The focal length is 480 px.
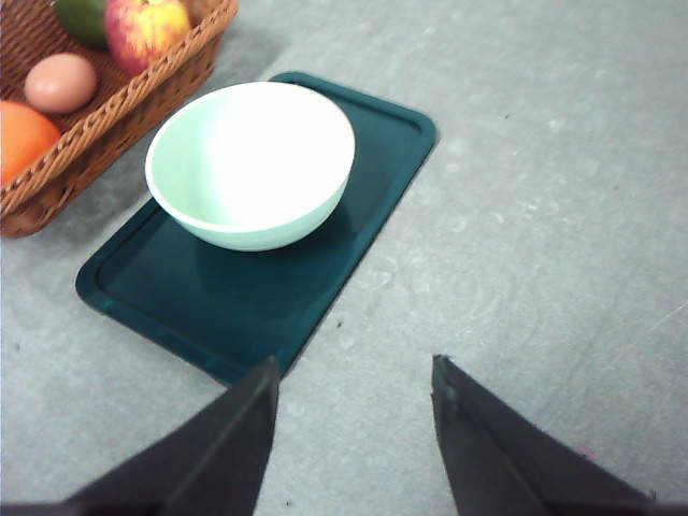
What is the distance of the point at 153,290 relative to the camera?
12.89 inches

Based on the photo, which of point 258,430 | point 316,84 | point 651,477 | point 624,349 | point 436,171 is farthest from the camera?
point 316,84

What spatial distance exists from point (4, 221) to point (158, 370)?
0.15 m

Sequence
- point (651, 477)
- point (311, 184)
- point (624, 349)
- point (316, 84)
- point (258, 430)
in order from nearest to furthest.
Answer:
point (258, 430) < point (651, 477) < point (624, 349) < point (311, 184) < point (316, 84)

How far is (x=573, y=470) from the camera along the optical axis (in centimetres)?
7.4

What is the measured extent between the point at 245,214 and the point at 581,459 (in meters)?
0.31

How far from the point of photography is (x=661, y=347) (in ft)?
0.99

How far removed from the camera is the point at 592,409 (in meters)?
0.28

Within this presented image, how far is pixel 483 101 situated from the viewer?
1.415 ft

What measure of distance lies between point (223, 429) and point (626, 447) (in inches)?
10.44

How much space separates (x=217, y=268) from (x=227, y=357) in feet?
0.22

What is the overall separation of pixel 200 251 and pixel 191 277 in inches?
0.88

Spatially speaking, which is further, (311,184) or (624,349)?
(311,184)

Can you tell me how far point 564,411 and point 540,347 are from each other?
39 millimetres

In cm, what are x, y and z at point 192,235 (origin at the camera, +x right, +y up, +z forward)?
(-11.6, 1.5, 35.3)

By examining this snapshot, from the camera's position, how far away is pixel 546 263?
33.8cm

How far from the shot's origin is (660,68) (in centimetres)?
45.2

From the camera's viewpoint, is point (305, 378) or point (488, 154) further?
point (488, 154)

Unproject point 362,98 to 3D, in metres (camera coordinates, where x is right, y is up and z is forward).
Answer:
(0.008, 0.138, 0.425)

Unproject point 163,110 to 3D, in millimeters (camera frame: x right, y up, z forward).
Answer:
(-162, 125, 417)

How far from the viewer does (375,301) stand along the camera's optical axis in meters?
0.32

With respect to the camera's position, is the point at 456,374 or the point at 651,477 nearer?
the point at 456,374

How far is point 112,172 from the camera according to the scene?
0.39 m
